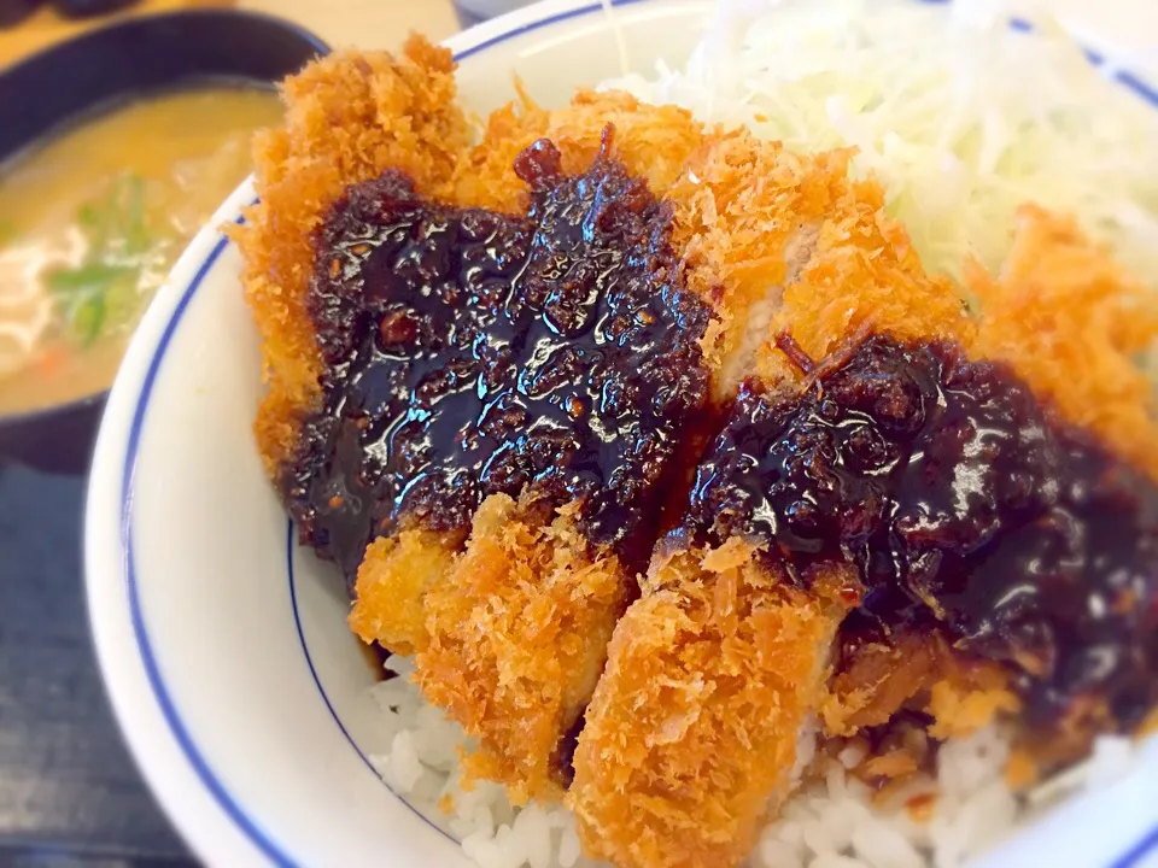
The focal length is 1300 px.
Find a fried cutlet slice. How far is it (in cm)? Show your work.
Location: (498, 437)
Edge pixels: (484, 769), (522, 152)
Apparent span = √((522 - 484)² + (769 - 152)²) = 618 px
Physical span ≈ 8.3 cm
Depth = focal length · physical span / apparent span = 1300 · 8.3 / 618 = 17.5 cm
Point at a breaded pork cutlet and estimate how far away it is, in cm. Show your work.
Location: (524, 518)
Edge pixels: (475, 766), (518, 109)
Apparent span = √((518 - 475)² + (766 - 109)²) = 658 px
Physical span ≈ 9.0 cm
Depth = focal length · physical span / apparent span = 1300 · 9.0 / 658 = 17.8 cm
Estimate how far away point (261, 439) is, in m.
0.191
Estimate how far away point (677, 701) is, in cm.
15.5
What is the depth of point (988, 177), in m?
0.193
